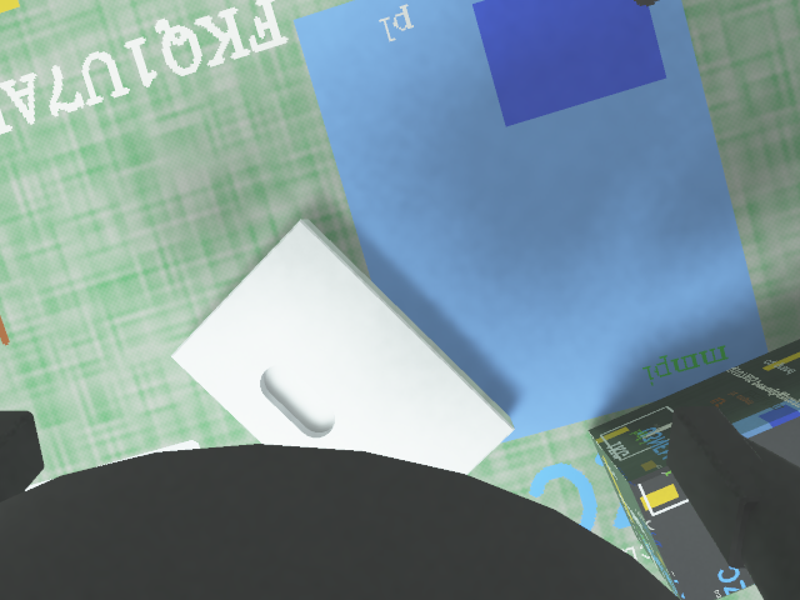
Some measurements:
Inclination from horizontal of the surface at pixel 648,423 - 90°
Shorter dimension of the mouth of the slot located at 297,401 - 1 centimeter
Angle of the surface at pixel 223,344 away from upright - 90°
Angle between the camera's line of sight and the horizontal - 83°
